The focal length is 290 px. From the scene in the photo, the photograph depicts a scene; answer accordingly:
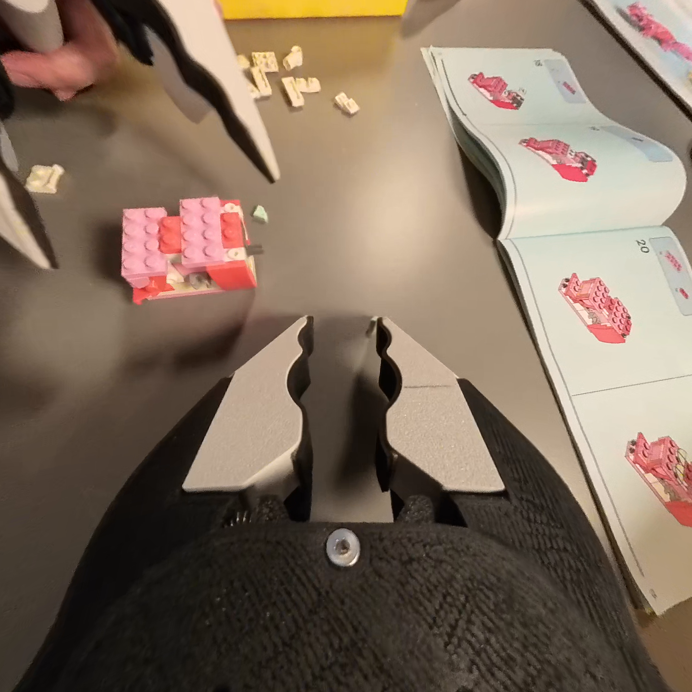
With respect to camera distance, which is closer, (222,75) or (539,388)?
(222,75)

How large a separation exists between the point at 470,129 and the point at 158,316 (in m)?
0.233

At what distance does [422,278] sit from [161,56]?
0.162 meters

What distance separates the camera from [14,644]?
10.5 centimetres

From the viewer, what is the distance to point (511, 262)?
17.7cm

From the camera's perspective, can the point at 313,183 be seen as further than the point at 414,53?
No

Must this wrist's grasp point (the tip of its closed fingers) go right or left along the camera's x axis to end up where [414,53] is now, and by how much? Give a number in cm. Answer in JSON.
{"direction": "right", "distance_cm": 5.6}

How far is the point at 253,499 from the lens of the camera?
0.211ft

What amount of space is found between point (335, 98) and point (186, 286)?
17.4 cm

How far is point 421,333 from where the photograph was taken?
6.35 inches

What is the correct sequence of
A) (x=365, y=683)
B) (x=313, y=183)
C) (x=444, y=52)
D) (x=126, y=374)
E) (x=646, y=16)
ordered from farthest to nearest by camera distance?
(x=646, y=16)
(x=444, y=52)
(x=313, y=183)
(x=126, y=374)
(x=365, y=683)

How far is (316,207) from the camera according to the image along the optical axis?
0.180 metres

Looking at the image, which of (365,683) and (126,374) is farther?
(126,374)

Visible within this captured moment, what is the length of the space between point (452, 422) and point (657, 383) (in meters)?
0.171

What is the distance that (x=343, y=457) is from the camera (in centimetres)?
13.7

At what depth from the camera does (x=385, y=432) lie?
3.00 inches

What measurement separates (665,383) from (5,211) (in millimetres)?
308

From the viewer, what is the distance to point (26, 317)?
0.466 ft

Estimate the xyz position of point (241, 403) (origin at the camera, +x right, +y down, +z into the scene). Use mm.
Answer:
(-31, 17, 85)

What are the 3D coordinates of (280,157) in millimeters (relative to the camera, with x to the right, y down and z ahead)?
(-43, -123, 190)

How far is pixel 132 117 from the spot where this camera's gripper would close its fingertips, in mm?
194

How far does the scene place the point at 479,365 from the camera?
0.159m

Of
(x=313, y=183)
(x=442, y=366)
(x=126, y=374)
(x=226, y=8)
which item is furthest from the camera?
(x=226, y=8)

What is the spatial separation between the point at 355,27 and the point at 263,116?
12.9 centimetres

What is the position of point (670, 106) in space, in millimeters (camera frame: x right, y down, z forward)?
(279, -206, 249)

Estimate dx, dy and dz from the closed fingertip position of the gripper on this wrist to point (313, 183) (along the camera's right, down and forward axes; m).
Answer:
(-0.021, -0.091, 0.032)

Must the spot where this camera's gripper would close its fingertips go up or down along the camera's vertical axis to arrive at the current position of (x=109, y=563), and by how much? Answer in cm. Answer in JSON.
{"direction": "down", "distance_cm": 5.2}
